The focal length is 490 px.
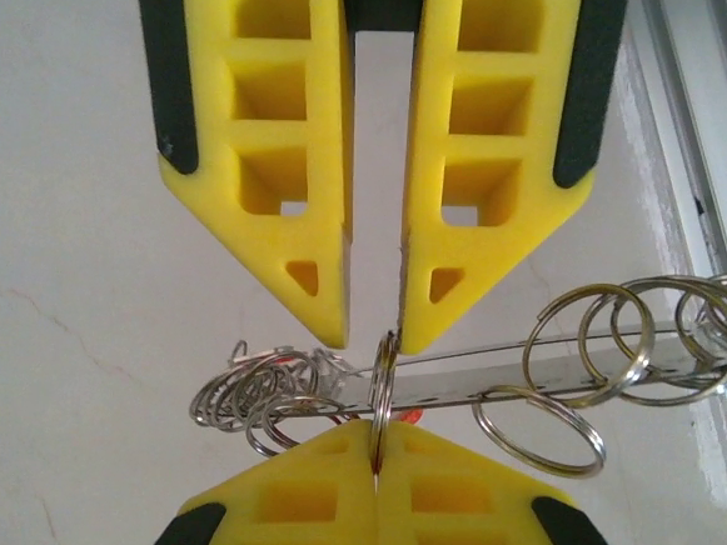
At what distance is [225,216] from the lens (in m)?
0.07

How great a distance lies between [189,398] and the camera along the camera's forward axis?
0.32 meters

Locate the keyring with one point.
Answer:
[383,383]

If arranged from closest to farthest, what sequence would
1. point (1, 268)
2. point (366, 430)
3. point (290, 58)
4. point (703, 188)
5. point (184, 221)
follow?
point (290, 58) → point (366, 430) → point (703, 188) → point (184, 221) → point (1, 268)

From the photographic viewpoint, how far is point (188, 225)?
1.061 ft

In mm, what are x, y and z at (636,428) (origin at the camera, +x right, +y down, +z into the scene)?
(142, 81, 252)

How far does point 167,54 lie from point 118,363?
0.31 m

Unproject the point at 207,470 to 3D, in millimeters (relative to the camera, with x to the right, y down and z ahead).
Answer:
(-98, 124, 309)

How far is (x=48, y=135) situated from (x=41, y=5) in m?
0.10

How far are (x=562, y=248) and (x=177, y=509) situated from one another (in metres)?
0.28

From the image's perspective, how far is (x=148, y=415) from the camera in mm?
322

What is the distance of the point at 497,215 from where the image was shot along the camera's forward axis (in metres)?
0.08

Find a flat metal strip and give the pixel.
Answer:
[453, 380]

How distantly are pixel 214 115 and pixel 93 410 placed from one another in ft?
1.08

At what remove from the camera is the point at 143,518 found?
1.044 feet

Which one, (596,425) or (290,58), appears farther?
(596,425)

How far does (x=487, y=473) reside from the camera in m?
0.07

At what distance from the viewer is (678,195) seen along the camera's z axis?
0.836ft

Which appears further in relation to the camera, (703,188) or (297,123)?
(703,188)
